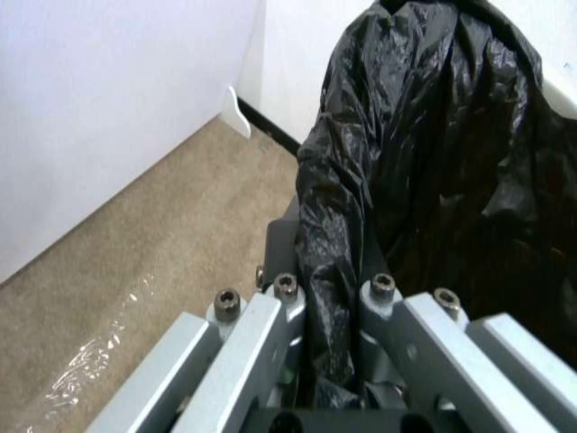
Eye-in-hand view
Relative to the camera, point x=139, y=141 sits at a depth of 69 centimeters.
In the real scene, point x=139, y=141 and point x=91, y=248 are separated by 21 centimeters, point to point.
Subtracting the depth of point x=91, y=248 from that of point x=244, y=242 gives 22 centimeters.
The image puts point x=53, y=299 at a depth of 50 centimeters.
